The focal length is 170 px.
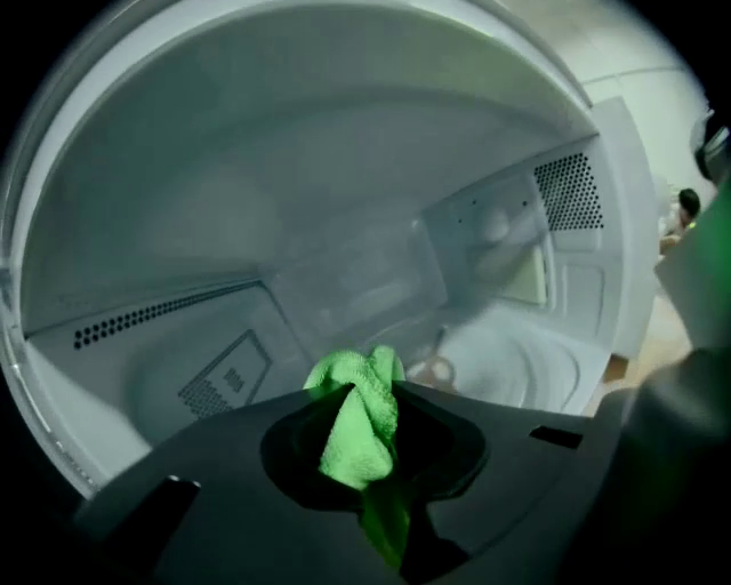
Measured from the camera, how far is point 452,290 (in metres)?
0.288

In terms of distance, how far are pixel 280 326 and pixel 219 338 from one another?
10.2 cm

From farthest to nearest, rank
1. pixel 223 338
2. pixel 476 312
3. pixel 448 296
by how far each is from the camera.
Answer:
pixel 448 296 → pixel 476 312 → pixel 223 338

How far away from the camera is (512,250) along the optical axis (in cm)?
15.2

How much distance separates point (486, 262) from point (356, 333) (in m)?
0.223

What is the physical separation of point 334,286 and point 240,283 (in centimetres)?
13.4

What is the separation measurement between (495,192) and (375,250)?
18.6cm

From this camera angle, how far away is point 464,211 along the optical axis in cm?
19.3

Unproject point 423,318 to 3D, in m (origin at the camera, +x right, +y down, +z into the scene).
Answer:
(0.096, 0.043, 0.285)

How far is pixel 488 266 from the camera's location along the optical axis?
195mm

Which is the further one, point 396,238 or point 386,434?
point 396,238

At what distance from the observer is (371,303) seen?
0.288 meters

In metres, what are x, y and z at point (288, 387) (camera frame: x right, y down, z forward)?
(-0.100, 0.122, 0.193)

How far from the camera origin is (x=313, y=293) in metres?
0.262

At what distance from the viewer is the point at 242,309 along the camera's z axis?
17.4 centimetres

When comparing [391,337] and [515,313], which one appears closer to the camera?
[515,313]

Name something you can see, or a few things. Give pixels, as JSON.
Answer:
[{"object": "bunched green cloth", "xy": [356, 429]}, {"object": "glass turntable plate", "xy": [525, 368]}]

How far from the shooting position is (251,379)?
0.147m
